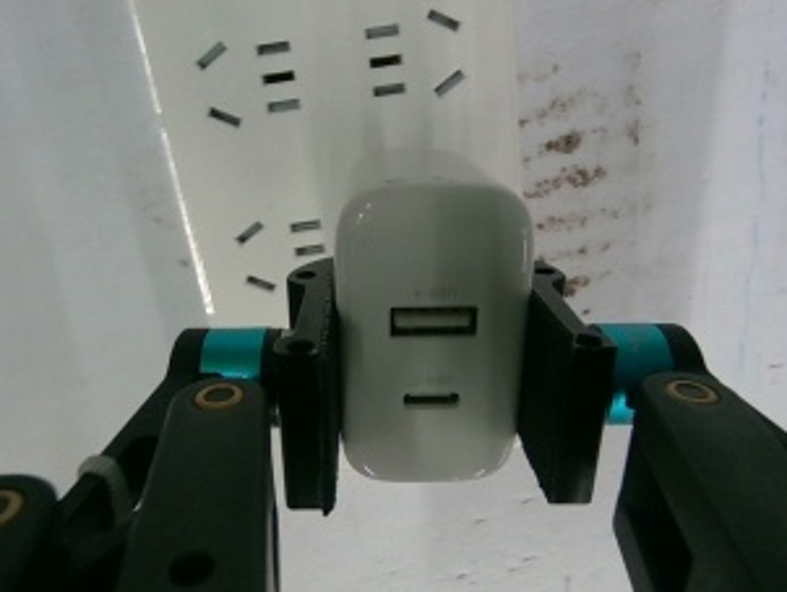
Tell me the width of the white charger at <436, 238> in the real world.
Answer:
Around 3.1 cm.
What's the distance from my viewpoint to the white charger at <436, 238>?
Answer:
Around 8.8 cm.
